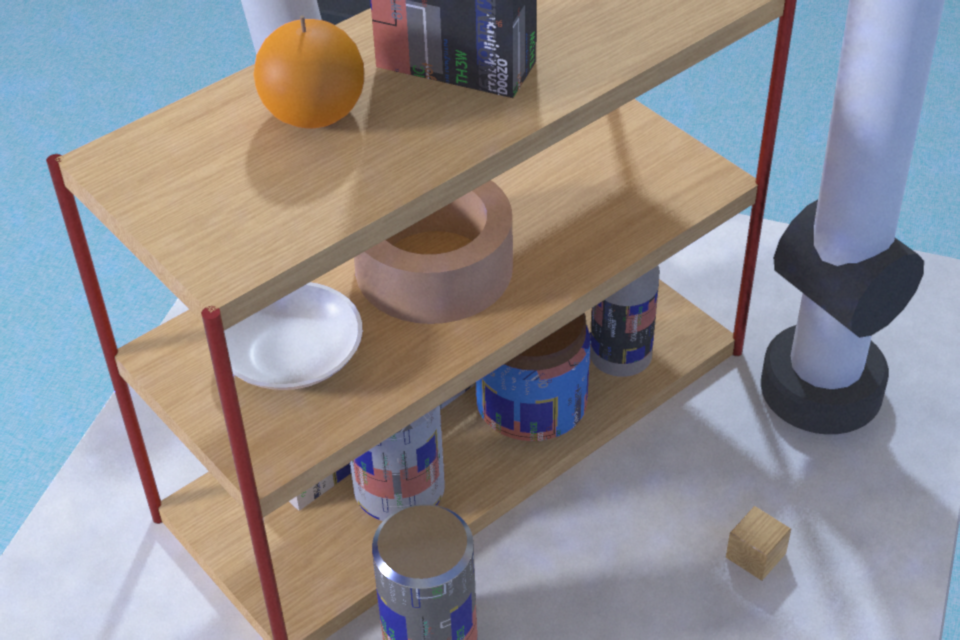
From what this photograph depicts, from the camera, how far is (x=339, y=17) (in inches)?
100.90

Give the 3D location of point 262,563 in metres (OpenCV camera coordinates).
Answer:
(-0.138, 0.154, 0.941)

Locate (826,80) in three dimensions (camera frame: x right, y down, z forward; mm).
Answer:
(649, -448, 2784)

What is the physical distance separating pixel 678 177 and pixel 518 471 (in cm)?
25.2

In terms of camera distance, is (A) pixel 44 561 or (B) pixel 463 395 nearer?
(A) pixel 44 561

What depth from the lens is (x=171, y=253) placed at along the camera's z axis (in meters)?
0.819

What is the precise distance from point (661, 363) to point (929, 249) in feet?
4.574

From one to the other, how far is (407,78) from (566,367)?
27.6cm

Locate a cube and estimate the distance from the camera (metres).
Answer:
(758, 543), 1.064 metres

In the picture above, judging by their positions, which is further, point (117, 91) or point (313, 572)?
point (117, 91)

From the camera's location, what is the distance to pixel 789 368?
1.176 meters

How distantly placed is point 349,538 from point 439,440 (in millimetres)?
103

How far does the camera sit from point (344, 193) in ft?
2.791

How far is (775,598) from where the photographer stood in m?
1.069

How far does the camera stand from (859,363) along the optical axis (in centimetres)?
115.0

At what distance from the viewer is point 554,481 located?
3.762 ft

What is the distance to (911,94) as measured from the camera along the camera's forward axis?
3.138ft

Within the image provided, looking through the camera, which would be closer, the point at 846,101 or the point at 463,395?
the point at 846,101
